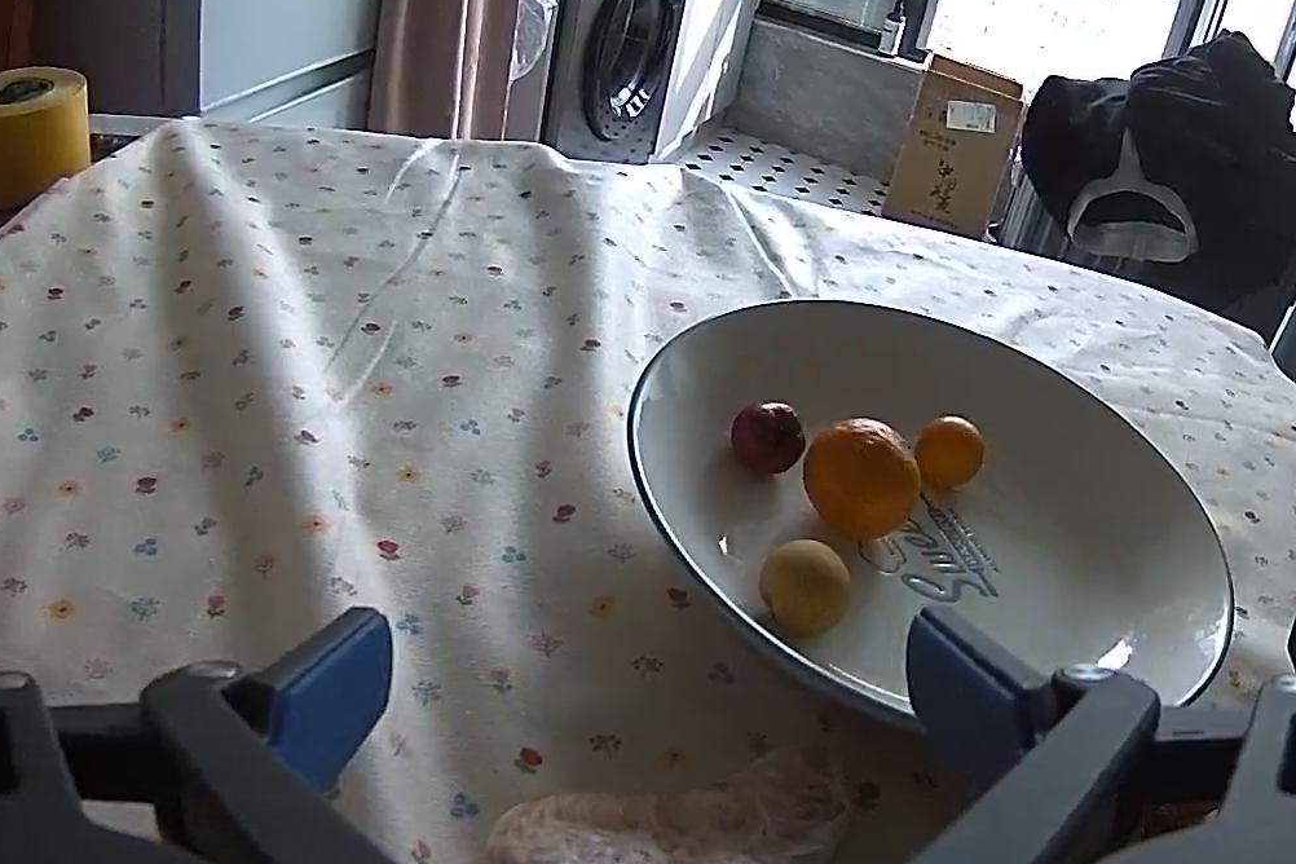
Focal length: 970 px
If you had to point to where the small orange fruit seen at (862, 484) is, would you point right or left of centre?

right

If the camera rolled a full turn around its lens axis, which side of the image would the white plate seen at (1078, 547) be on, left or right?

right

